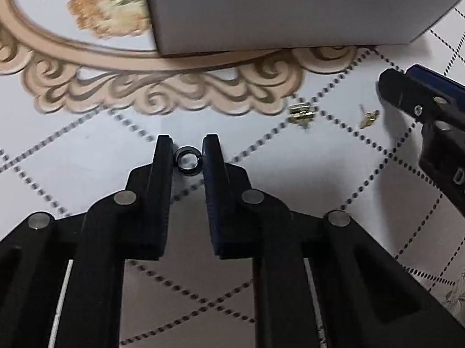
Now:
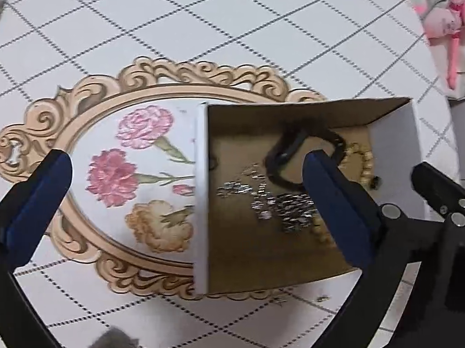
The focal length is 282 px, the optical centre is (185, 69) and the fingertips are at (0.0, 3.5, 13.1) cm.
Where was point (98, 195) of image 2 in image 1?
out of view
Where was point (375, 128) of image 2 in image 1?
out of view
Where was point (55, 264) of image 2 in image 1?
out of view
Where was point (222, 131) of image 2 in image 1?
out of view
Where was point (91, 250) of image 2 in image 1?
[21, 53]
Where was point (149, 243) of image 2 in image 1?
[95, 26]
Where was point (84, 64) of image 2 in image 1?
out of view
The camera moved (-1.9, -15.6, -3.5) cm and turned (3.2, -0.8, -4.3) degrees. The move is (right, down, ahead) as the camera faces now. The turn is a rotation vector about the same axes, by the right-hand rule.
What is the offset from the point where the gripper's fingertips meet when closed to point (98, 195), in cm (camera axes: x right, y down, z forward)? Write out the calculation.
Same point in image 1: out of view, so can't triangulate
Depth by eye ≈ 20.6 cm
Right of the camera ≈ -7.1 cm
Down from the camera ≈ 10.2 cm
Offset = (right, down, depth) − fingertips = (-7.1, 10.2, 20.6) − (0.0, 3.5, 13.1) = (-7.1, 6.7, 7.5) cm
Between the fingers? no
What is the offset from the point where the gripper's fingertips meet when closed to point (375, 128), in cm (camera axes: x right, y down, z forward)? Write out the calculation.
Same point in image 1: out of view, so can't triangulate
Depth by eye ≈ 21.6 cm
Right of the camera ≈ 17.8 cm
Down from the camera ≈ 5.5 cm
Offset = (right, down, depth) − fingertips = (17.8, 5.5, 21.6) − (0.0, 3.5, 13.1) = (17.8, 2.0, 8.5) cm
Between the fingers? no
